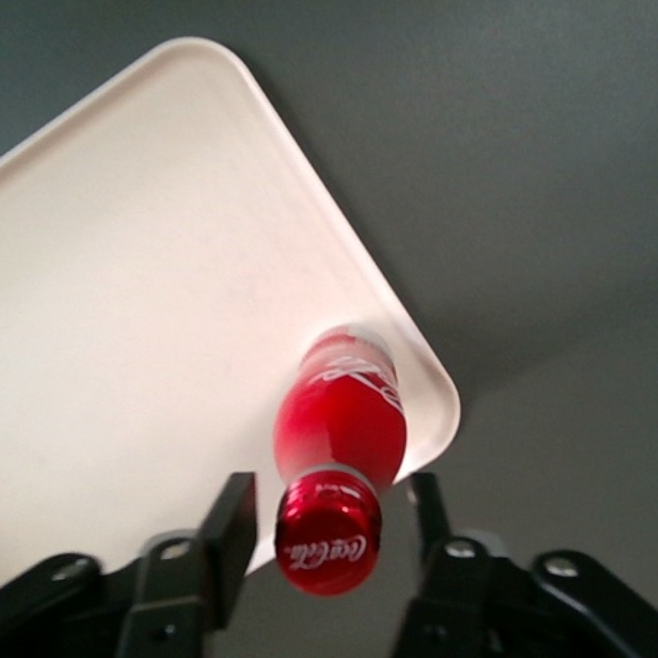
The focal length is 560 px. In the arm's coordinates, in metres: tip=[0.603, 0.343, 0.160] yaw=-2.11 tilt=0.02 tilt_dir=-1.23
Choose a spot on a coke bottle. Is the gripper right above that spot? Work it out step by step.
Coke bottle: pixel (339, 433)
Spot straight below the gripper: (325, 502)
Gap right in the picture ≈ 0.003 m
Gap up in the picture ≈ 0.010 m
Picture right, in the arm's axes = (cos(yaw), sin(yaw)) = (cos(-2.11), sin(-2.11)) = (-0.513, -0.858)
Picture up, in the arm's axes = (-sin(yaw), cos(yaw)) = (0.858, -0.513)
Move = gap right × picture right + gap up × picture up = 0.003 × (-0.513, -0.858) + 0.010 × (0.858, -0.513) = (0.007, -0.008) m
Target = tip + move = (0.603, 0.343) + (0.007, -0.008) = (0.610, 0.335) m
Distance to move = √(0.007² + (-0.008)²) = 0.011 m
Lined up (within 0.02 m)? 0.011 < 0.02, so yes
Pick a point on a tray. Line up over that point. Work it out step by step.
Tray: pixel (109, 304)
Spot straight below the gripper: (325, 502)
Gap right in the picture ≈ -0.128 m
Gap up in the picture ≈ 0.040 m
Picture right, in the arm's axes = (cos(yaw), sin(yaw)) = (cos(-2.11), sin(-2.11)) = (-0.513, -0.858)
Picture up, in the arm's axes = (-sin(yaw), cos(yaw)) = (0.858, -0.513)
Move = gap right × picture right + gap up × picture up = -0.128 × (-0.513, -0.858) + 0.040 × (0.858, -0.513) = (0.100, 0.089) m
Target = tip + move = (0.603, 0.343) + (0.100, 0.089) = (0.703, 0.432) m
Distance to move = √(0.100² + 0.089²) = 0.134 m
Already lined up (within 0.02 m)? 0.134 ≥ 0.02, so no
